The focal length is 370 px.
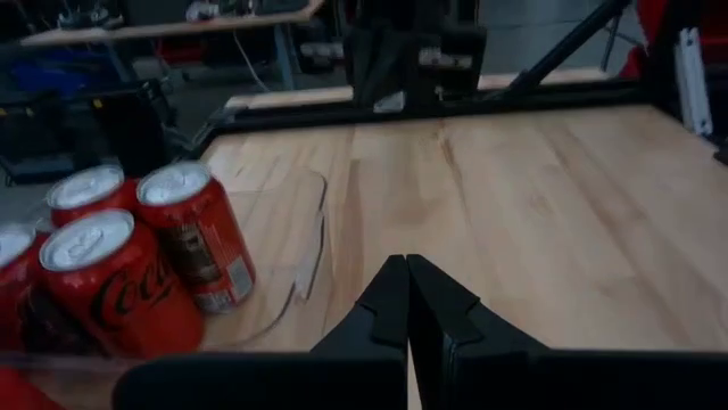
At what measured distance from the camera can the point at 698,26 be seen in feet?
1.700

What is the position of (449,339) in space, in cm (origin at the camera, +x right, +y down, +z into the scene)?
(1.4, 2.2, 6.1)

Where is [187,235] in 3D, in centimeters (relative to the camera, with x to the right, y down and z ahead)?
(-13.2, 2.0, 27.1)

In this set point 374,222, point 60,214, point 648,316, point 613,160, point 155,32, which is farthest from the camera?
point 155,32

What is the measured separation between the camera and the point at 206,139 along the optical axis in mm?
623

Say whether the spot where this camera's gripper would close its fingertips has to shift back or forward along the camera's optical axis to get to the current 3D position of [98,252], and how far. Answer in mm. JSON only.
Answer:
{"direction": "forward", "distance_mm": 114}

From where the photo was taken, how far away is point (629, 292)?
31.2 cm

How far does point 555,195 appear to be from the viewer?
0.426 meters

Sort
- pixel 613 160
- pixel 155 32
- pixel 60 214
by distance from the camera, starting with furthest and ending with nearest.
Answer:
pixel 155 32 → pixel 613 160 → pixel 60 214

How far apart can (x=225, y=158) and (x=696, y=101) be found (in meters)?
0.693

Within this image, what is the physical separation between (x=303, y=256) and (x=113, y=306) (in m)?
0.183

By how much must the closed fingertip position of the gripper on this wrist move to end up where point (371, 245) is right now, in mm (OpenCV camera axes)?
(-5, 20, 281)

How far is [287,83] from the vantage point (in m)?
2.722

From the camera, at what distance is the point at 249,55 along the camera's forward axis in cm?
270.7

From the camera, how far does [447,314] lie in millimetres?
69

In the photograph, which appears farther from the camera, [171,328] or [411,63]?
[411,63]

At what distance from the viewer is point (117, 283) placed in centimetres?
22.5

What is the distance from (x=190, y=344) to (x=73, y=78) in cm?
331.0

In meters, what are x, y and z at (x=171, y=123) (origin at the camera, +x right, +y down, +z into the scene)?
(-1.290, -0.560, 2.416)

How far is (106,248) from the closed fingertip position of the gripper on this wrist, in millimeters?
208

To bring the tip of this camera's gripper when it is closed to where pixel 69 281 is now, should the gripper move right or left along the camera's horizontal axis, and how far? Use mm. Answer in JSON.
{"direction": "left", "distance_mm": 185}

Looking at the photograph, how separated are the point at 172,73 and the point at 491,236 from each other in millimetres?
4046

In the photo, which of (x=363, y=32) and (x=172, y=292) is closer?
(x=172, y=292)

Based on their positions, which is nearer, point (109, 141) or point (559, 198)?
point (559, 198)

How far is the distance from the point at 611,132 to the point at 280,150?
491 millimetres

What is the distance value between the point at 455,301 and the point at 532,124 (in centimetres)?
56.7

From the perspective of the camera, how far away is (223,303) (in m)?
0.321
